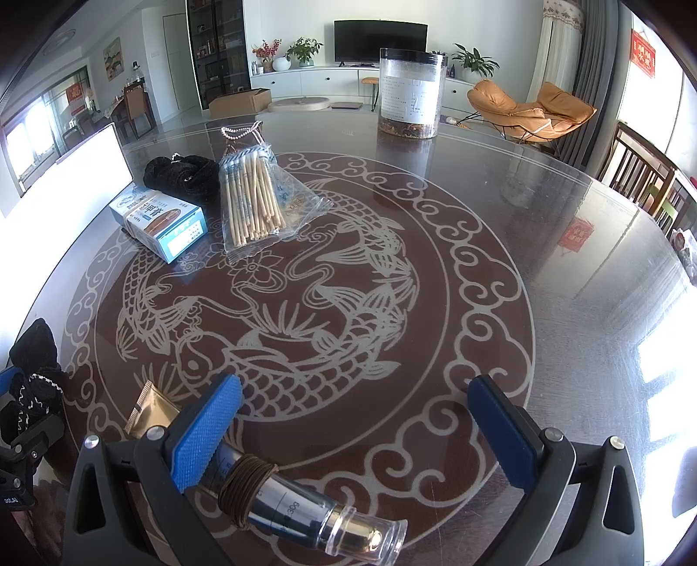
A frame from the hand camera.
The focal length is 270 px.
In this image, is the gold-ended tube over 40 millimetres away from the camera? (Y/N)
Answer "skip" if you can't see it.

Y.

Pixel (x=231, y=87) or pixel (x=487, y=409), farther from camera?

pixel (x=231, y=87)

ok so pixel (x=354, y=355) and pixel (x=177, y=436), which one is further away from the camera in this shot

pixel (x=354, y=355)

